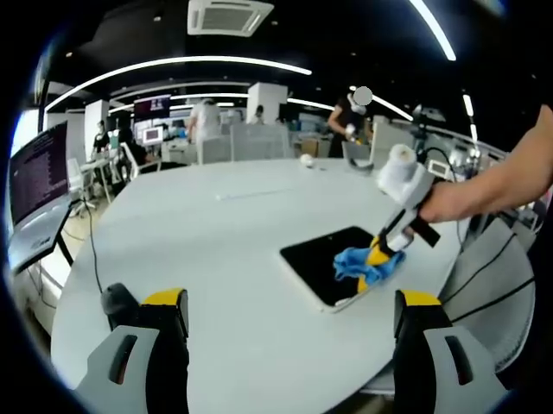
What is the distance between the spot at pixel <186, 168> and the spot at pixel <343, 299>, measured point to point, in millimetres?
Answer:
Looks like 1059 millimetres.
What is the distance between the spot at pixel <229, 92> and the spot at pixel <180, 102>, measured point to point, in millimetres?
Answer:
Looks like 1668 millimetres.
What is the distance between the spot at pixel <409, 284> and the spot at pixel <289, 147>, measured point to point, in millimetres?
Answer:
Looks like 1260 millimetres.
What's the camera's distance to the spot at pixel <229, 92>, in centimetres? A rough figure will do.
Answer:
It's 495 centimetres away.
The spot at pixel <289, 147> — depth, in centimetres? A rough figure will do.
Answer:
It's about 134 centimetres away.
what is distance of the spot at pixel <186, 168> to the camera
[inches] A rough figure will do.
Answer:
Approximately 38 inches.
